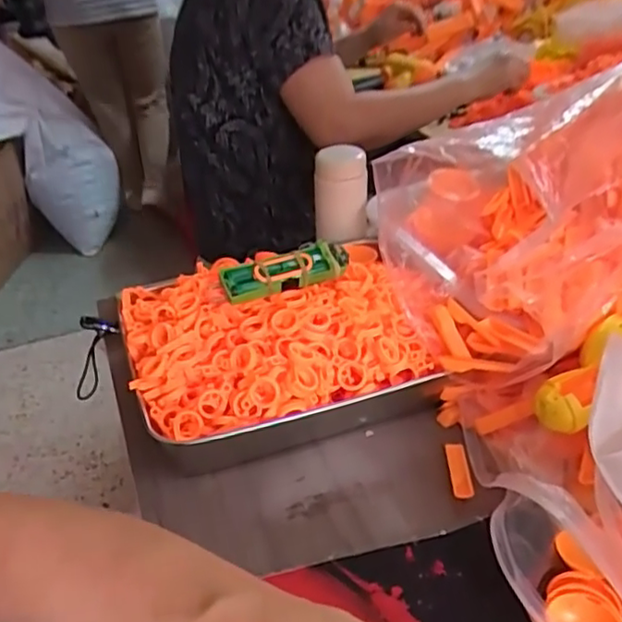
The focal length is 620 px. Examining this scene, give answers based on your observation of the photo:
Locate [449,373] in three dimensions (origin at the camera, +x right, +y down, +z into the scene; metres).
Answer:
(0.114, 0.052, 0.516)

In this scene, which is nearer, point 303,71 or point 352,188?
point 352,188

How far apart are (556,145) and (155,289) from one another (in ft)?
1.238

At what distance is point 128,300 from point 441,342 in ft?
0.982

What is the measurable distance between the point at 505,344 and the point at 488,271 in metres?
0.061

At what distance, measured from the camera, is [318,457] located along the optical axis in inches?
20.24

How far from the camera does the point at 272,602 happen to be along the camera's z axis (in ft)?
0.843

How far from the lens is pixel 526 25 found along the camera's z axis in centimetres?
150.5

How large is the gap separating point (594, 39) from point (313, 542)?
100.8 centimetres

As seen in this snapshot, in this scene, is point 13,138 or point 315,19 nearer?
point 315,19

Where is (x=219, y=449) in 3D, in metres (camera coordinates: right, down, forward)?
(-0.076, 0.114, 0.505)

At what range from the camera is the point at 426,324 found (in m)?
0.543

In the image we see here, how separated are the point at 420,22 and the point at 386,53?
12.0 cm

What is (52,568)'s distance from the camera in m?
0.275

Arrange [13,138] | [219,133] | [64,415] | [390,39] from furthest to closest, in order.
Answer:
[13,138]
[64,415]
[390,39]
[219,133]

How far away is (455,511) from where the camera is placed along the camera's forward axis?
461mm

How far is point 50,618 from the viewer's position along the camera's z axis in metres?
0.284

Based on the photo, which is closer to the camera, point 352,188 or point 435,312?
point 435,312

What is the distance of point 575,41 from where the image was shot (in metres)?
1.200

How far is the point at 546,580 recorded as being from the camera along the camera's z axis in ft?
1.266

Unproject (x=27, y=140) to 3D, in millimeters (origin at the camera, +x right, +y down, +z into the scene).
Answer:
(-833, -496, 1839)

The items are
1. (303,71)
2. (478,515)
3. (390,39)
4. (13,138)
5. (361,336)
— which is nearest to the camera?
(478,515)

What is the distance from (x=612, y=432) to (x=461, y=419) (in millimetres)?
154
